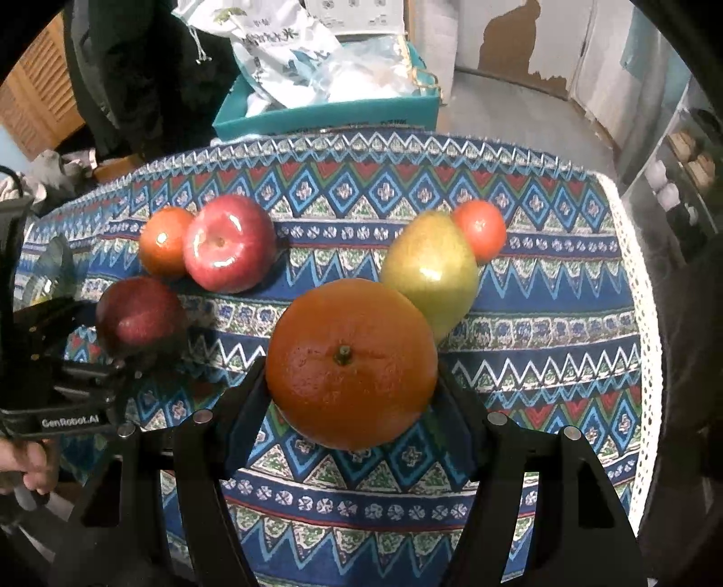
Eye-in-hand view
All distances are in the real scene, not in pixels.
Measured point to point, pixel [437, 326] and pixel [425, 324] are 6.3 cm apart.
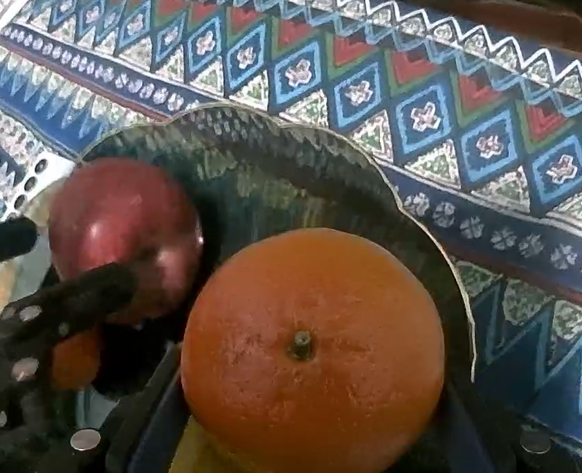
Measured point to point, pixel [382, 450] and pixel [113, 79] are 28.3 cm apart.
